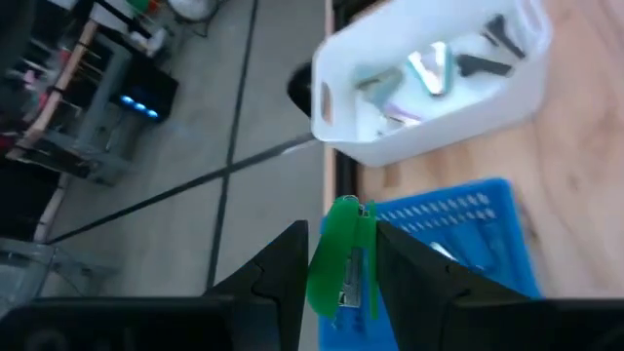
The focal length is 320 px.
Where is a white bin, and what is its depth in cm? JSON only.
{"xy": [490, 100], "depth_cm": 24.1}
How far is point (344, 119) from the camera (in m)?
0.36
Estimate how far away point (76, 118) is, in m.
2.80
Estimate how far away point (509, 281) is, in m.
0.23
